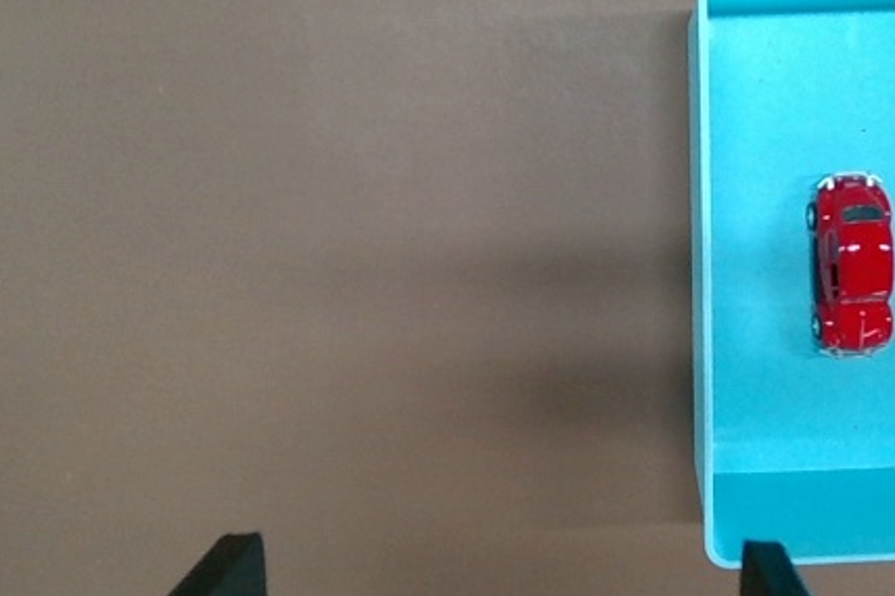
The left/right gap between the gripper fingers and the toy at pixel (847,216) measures 18.2 centimetres to the right.
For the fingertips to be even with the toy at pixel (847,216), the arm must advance 32.0 centimetres.
